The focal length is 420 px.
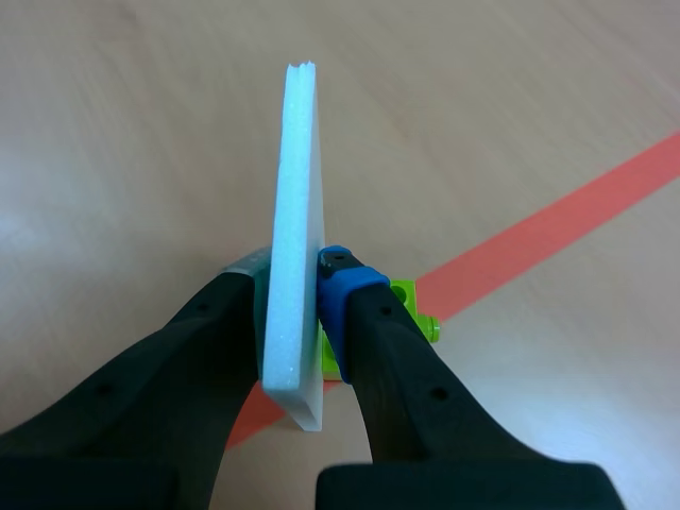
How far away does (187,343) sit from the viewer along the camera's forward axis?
75mm

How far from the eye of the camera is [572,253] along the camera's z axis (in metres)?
0.189

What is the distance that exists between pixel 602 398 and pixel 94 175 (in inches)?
9.27

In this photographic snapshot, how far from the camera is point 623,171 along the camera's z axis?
0.211 meters

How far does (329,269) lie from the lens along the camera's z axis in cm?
10.4

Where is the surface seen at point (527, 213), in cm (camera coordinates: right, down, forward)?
(8.6, -1.9, 19.6)

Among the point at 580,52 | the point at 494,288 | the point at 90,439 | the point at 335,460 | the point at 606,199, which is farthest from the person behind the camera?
the point at 580,52

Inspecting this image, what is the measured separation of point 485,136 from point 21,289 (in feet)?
0.716

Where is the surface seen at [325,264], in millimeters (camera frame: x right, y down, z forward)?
(-5, 3, 107)

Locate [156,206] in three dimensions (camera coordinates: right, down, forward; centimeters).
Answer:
(-8.3, -2.0, 18.1)

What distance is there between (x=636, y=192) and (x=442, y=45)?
132 mm

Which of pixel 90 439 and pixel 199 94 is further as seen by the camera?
pixel 199 94

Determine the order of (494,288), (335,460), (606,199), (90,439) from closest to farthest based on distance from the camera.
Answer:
(90,439), (335,460), (494,288), (606,199)

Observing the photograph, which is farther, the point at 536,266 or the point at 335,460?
the point at 536,266

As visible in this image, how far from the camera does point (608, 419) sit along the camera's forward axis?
0.160 meters

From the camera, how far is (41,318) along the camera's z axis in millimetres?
157

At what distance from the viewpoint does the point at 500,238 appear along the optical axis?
189 mm

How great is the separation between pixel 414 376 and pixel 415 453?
0.040ft

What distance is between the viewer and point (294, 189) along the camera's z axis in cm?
8.2

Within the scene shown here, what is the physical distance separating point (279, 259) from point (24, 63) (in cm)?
22.4

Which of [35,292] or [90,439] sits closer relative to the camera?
[90,439]

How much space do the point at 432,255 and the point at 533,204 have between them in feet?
0.194

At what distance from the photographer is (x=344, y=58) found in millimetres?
228
